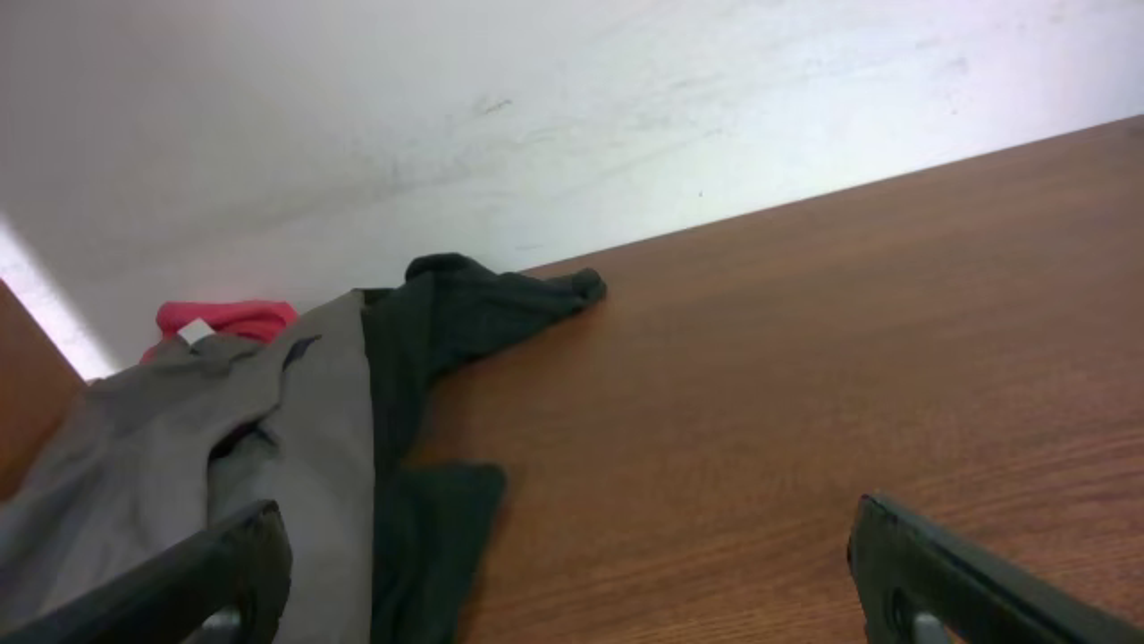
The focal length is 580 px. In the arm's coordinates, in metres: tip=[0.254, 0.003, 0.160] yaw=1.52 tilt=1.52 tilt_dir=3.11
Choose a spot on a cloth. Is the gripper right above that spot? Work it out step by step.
Cloth: at (240, 421)
Spot straight below the gripper: below the picture
Gap right in the picture ≈ -0.203 m
Gap up in the picture ≈ 0.178 m
Picture right, in the arm's axes = (cos(yaw), sin(yaw)) = (cos(1.52), sin(1.52)) = (0.051, 0.999)
Picture up, in the arm's axes = (-sin(yaw), cos(yaw)) = (-0.999, 0.051)
Move = gap right × picture right + gap up × picture up = -0.203 × (0.051, 0.999) + 0.178 × (-0.999, 0.051) = (-0.188, -0.194) m
Goal = tip + move = (0.254, 0.003) + (-0.188, -0.194) = (0.066, -0.191) m
Length of the move = √((-0.188)² + (-0.194)²) = 0.270 m
Lined up (within 0.02 m)? 0.270 ≥ 0.02, so no
